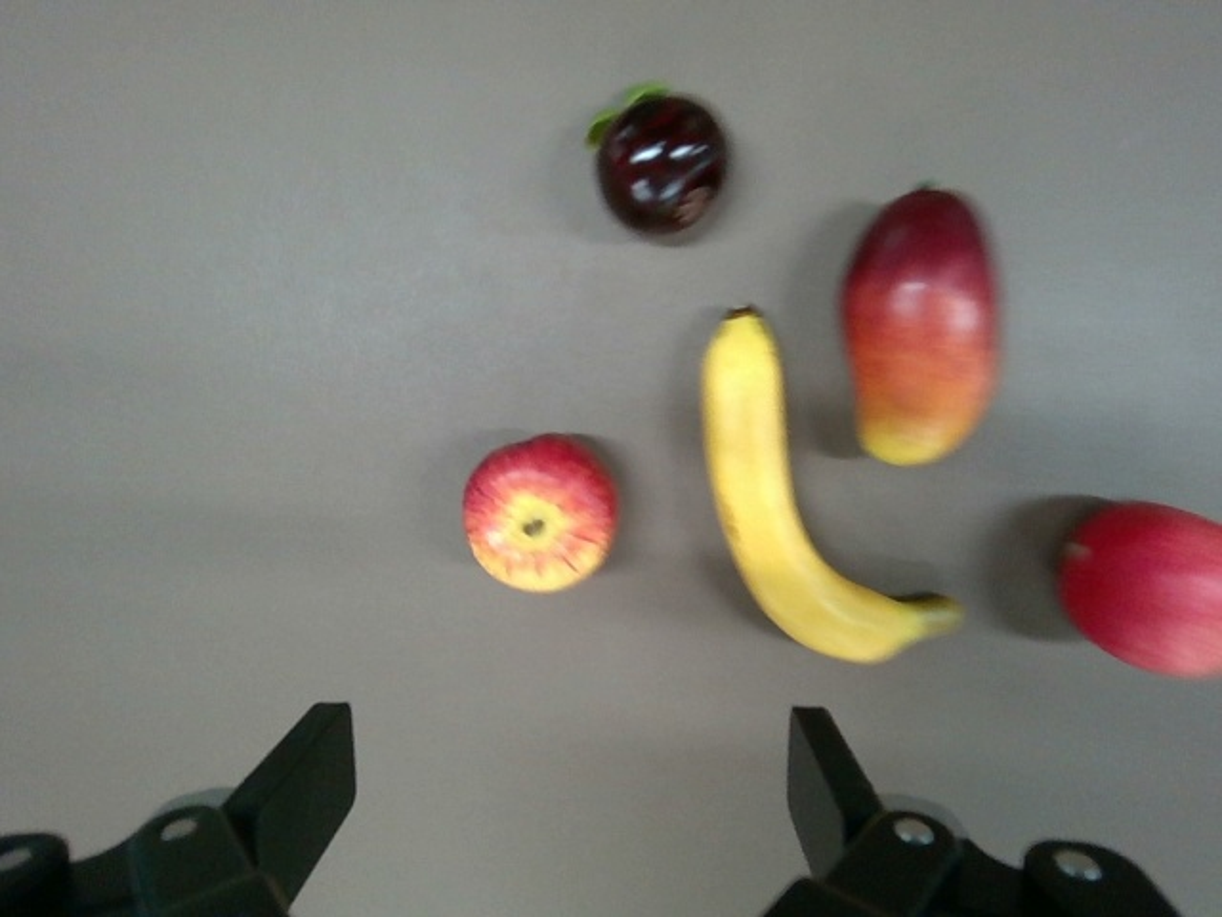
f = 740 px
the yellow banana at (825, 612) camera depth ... 0.354 meters
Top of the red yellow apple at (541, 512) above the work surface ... 0.062 meters
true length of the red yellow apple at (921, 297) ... 0.121 meters
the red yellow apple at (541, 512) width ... 0.071 meters
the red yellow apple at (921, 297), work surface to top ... 0.057 meters
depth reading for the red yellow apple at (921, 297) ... 0.308 meters
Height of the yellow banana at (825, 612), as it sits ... 0.038 meters
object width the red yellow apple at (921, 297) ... 0.064 meters
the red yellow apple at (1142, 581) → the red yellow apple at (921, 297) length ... 0.155 meters
